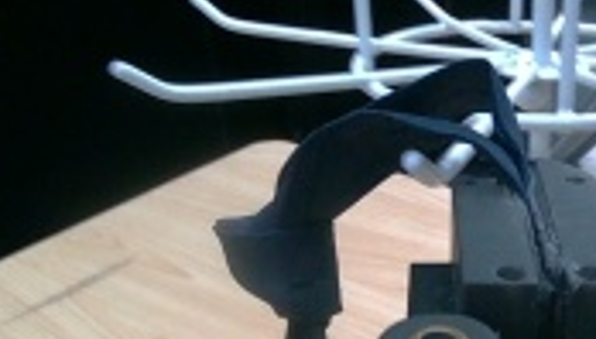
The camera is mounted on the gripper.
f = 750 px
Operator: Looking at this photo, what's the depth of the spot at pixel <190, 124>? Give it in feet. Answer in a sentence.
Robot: The camera depth at the spot at pixel <190, 124> is 4.8 feet.
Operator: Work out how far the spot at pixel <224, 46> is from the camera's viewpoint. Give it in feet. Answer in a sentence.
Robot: In this image, the depth of the spot at pixel <224, 46> is roughly 4.8 feet.
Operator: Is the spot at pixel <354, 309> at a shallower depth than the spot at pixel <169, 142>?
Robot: Yes.
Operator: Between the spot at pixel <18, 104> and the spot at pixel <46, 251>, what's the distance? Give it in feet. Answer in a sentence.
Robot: As the crow flies, the spot at pixel <18, 104> to the spot at pixel <46, 251> is 2.4 feet.
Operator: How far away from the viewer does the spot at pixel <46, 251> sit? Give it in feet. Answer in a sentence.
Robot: The spot at pixel <46, 251> appears at a camera distance of 1.8 feet.
